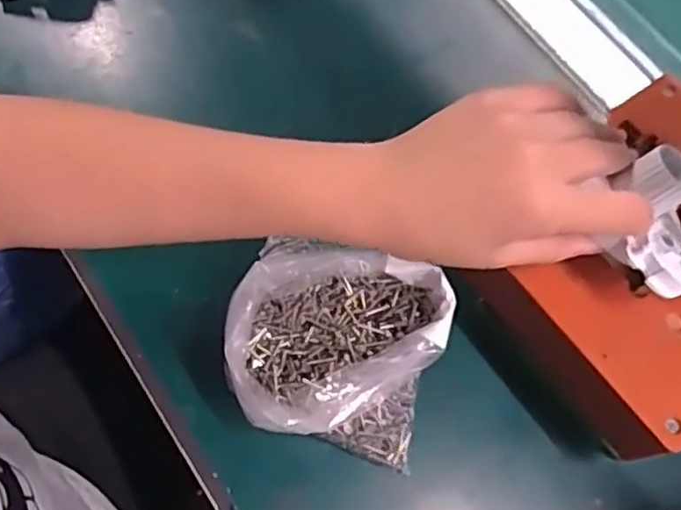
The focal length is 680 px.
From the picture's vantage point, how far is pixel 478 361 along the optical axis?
0.411 m

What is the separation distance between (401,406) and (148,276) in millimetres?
167

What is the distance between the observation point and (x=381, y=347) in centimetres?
37.0

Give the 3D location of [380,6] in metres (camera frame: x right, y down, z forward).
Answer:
(0.025, -0.180, 0.525)

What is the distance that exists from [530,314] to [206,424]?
0.650ft

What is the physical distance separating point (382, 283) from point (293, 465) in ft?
0.376

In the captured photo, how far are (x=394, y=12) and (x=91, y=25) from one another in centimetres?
22.0

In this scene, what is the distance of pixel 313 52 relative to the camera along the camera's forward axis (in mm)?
494

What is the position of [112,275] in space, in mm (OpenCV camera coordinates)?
(-139, 12, 398)

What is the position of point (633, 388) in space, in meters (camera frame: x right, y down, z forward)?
(0.135, 0.065, 0.347)

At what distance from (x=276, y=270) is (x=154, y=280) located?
0.089 meters

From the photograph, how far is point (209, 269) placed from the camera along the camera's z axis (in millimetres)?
409

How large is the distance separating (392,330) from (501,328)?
0.080m

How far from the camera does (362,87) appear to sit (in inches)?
19.38

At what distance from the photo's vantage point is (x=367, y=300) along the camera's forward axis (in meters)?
0.387

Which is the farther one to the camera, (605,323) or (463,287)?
(463,287)

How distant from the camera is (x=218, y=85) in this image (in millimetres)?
480

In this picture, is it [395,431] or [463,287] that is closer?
[395,431]

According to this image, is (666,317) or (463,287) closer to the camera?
(666,317)

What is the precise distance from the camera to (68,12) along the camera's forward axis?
48.5 cm

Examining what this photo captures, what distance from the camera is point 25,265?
1.858ft
